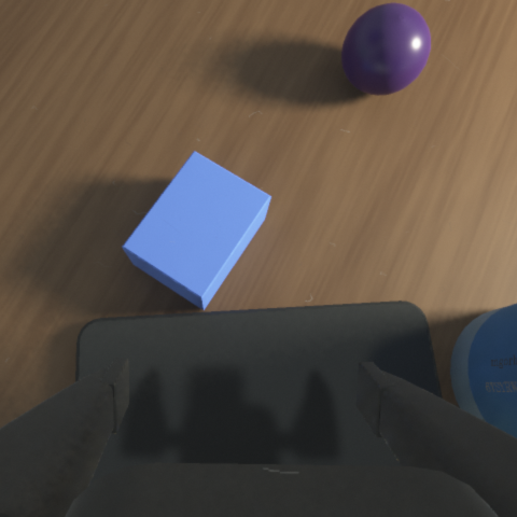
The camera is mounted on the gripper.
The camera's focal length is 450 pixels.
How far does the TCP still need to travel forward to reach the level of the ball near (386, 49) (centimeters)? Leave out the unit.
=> 7.2
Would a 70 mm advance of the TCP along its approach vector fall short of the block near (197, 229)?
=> no
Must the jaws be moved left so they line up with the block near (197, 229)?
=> yes
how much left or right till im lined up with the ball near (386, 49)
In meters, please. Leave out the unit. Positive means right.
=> +0.070
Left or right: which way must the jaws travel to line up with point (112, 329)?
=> left
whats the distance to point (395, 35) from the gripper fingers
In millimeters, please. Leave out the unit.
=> 173
